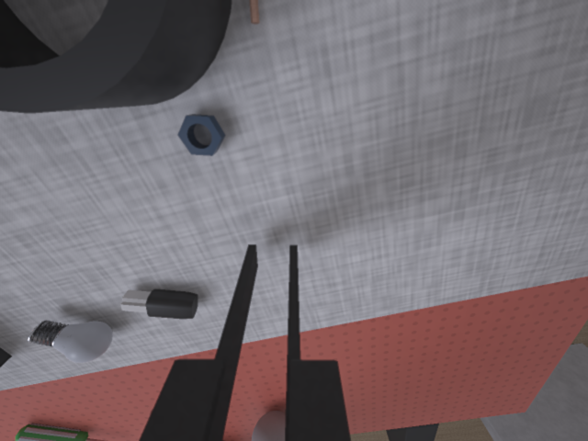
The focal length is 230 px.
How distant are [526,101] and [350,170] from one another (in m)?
0.08

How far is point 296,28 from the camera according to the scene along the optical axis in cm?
8.9

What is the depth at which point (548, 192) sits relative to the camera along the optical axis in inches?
5.02

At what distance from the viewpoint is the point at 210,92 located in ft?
0.32

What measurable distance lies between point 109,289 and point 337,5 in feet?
0.64

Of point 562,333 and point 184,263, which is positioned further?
point 562,333

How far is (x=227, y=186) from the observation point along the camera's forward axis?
11.8 centimetres

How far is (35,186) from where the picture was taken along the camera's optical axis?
0.11 m

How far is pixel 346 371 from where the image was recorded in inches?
8.13

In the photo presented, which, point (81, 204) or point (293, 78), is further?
point (81, 204)

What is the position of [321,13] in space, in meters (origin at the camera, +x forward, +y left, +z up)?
(0.087, -0.010, 0.079)

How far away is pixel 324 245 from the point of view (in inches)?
5.46

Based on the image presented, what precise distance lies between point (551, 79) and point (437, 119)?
0.05 meters

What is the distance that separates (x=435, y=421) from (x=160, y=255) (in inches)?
13.61

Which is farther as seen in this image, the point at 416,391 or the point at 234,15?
the point at 416,391

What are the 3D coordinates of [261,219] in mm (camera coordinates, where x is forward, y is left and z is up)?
(128, 18, 1)

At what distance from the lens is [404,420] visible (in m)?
0.26
